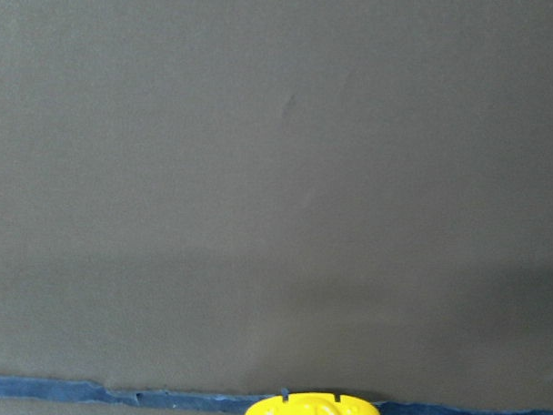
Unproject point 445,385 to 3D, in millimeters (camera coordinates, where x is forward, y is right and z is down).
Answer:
(151, 61, 64)

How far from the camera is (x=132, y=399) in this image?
0.156 meters

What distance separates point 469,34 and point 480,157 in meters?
0.039

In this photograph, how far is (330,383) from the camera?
6.01 inches

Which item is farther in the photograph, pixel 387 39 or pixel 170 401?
pixel 170 401

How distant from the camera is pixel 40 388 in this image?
0.158 m

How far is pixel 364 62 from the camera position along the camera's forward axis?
0.137 metres

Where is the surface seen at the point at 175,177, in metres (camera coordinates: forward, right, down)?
(0.144, -0.034, -0.010)

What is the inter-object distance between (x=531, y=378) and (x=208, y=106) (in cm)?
14.9

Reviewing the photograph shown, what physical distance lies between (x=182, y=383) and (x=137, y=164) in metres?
0.081

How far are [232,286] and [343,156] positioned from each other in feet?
0.194

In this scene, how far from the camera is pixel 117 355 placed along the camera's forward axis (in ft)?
0.506

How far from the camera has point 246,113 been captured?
0.140 meters

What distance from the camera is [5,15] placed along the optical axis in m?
0.139

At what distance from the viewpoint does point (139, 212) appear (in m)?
0.146

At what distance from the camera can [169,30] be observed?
0.451ft

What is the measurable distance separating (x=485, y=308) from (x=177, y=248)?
0.359ft

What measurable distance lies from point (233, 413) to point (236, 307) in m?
0.041

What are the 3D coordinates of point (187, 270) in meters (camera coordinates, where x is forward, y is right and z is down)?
(0.149, -0.031, 0.022)
